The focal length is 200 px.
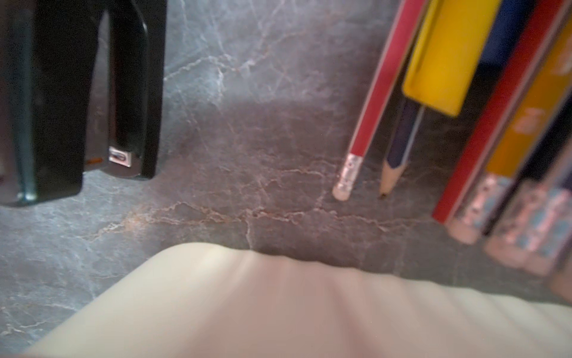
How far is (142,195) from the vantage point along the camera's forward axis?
10.5 cm

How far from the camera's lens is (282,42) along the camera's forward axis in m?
0.08

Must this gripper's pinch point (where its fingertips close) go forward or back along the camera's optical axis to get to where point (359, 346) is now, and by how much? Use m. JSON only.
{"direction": "back", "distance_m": 0.036}

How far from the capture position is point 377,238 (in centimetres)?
9.0

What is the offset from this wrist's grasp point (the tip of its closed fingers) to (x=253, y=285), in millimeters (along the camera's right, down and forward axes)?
(-12, -10, -15)

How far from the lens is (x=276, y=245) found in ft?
0.32

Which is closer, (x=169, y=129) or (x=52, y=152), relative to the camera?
(x=52, y=152)

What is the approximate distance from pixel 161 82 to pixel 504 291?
0.17 metres

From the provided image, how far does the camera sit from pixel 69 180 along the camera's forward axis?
0.06 meters

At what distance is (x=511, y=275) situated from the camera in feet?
0.28

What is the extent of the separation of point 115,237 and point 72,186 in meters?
0.06

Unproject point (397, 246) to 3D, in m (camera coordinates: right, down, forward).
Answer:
(0.051, 0.029, 0.089)

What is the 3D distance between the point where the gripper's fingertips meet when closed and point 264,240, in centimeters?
2.4

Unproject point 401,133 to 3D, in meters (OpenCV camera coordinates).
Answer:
(0.041, -0.014, 0.069)

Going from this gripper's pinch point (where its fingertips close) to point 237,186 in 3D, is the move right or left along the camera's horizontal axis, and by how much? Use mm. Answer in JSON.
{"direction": "left", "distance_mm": 22}

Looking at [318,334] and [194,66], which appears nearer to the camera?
[318,334]

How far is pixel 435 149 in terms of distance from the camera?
3.09 inches

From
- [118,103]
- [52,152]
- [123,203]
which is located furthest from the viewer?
[123,203]

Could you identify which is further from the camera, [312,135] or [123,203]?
[123,203]

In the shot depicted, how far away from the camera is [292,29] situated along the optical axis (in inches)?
3.03

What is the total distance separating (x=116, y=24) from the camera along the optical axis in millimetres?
70

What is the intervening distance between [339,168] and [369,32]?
0.156 feet

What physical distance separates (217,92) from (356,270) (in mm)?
97

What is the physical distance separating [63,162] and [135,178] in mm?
35

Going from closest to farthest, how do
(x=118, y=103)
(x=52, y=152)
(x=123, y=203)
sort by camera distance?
(x=52, y=152), (x=118, y=103), (x=123, y=203)

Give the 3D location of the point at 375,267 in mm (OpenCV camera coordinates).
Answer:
(43, 39, 93)

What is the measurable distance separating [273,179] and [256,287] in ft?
0.14
